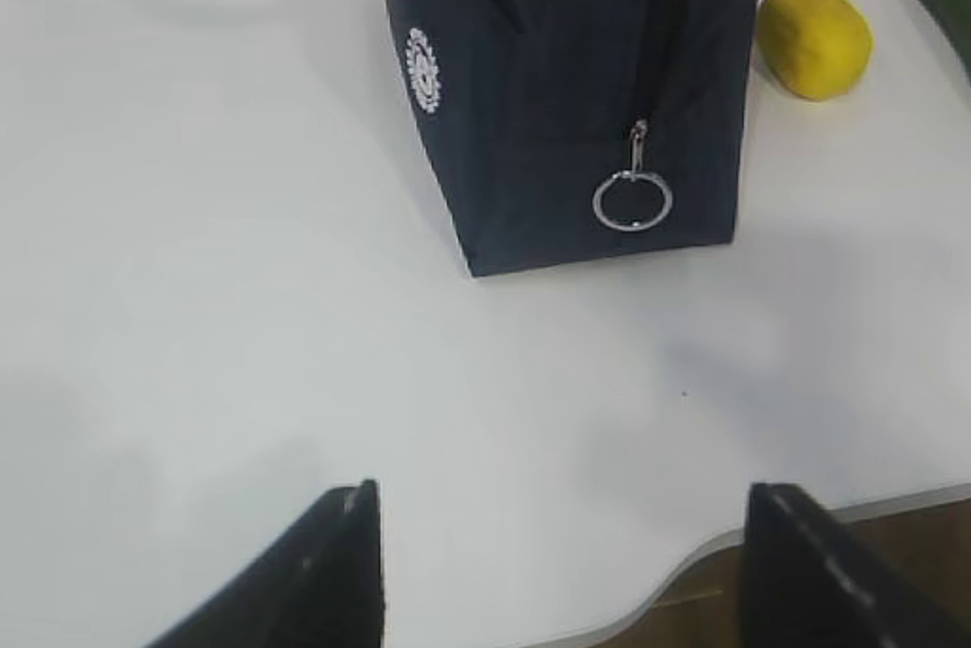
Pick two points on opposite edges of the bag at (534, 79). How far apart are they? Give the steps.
True span ≈ 13.4 cm
Endpoints: (407, 79), (746, 79)
Apparent span = 746 - 407 = 339 px
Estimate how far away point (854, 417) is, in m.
0.35
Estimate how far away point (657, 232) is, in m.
0.36
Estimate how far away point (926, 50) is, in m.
0.48
